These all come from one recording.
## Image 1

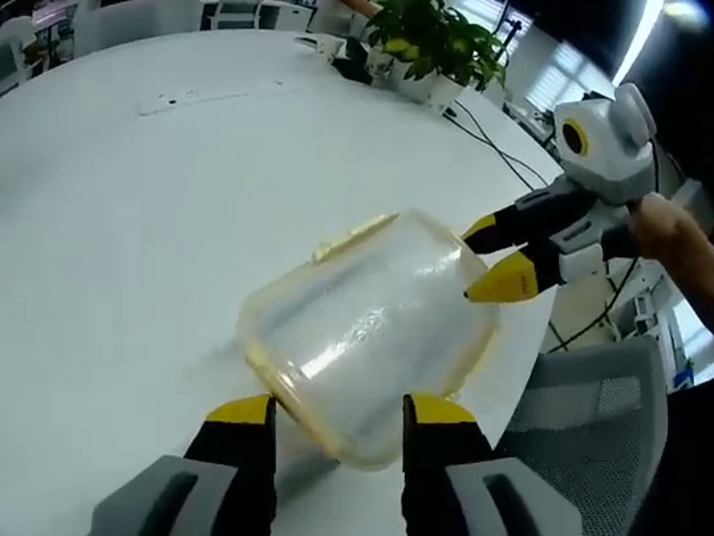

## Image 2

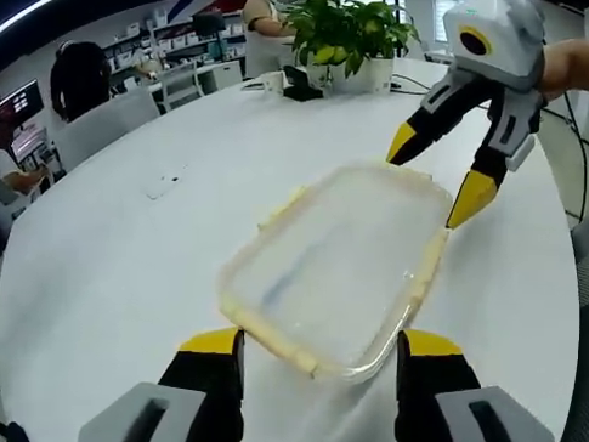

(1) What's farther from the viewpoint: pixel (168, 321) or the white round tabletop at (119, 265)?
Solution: the white round tabletop at (119, 265)
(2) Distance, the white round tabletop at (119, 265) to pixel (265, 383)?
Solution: 0.237 meters
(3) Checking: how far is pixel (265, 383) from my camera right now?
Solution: 0.160 meters
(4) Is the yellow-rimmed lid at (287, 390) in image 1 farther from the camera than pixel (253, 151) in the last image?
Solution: no
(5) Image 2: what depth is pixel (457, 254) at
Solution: 0.218 meters
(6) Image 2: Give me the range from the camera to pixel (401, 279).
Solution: 0.175 meters
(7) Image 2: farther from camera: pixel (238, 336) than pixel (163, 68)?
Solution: no
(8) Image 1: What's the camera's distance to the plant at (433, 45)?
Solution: 0.488 meters
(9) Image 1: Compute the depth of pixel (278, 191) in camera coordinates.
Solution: 0.272 meters
